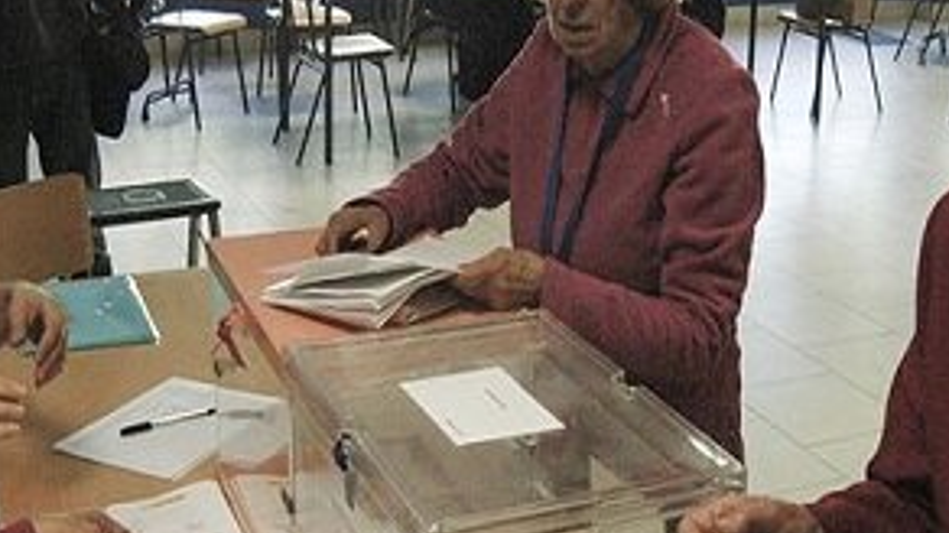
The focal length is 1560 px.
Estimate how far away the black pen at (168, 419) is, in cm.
232.4
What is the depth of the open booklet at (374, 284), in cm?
187.4
